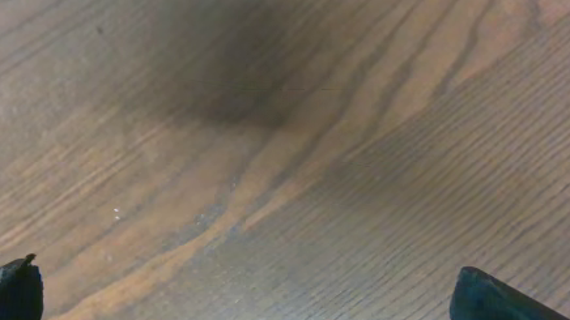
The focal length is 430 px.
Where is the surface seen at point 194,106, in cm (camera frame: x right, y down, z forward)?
(-6.1, -3.6, 27.6)

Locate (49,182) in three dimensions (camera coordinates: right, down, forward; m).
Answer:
(-0.161, 0.015, 0.274)

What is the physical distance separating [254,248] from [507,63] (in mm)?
189

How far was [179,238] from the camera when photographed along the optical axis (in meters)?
0.262

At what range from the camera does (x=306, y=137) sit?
26.7 cm

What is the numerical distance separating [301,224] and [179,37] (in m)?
0.151

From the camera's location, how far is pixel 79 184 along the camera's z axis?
0.894 ft

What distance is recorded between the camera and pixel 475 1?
27.5cm

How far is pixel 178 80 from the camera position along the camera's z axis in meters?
0.280

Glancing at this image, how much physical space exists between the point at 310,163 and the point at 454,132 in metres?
0.087

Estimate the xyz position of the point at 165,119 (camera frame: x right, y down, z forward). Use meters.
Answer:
(-0.080, -0.027, 0.276)

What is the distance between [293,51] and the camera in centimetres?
27.8

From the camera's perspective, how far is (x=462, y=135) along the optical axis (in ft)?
0.857

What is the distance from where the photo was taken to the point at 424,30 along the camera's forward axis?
274 millimetres

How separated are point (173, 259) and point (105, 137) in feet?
0.310

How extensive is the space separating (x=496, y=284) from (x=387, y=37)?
0.216 meters

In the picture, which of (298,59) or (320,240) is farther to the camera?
(298,59)

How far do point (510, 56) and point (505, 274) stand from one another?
0.420 ft

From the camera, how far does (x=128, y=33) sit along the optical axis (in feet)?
0.949

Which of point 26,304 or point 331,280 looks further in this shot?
point 331,280
